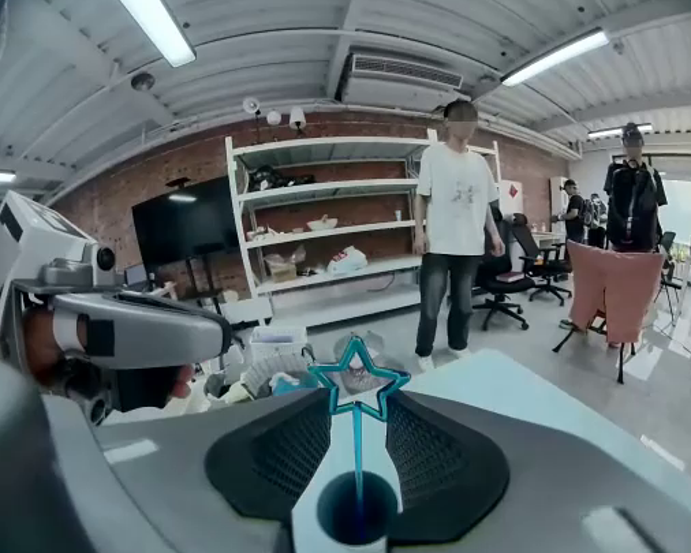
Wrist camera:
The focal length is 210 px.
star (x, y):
357,381
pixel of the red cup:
Red cup not found
